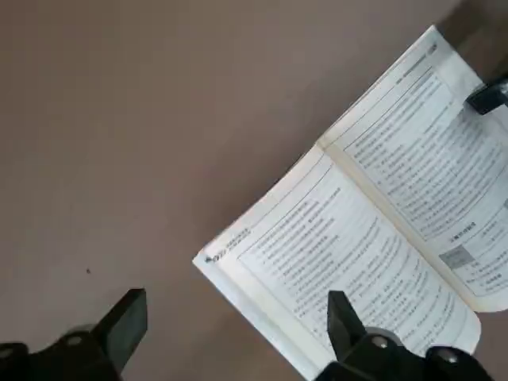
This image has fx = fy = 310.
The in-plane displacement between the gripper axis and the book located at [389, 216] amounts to 13 cm to the right and 1 cm up.
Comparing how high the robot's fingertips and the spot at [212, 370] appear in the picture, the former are higher.
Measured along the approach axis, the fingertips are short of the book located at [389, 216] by 14 cm.
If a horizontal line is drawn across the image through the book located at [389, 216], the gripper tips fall below it.
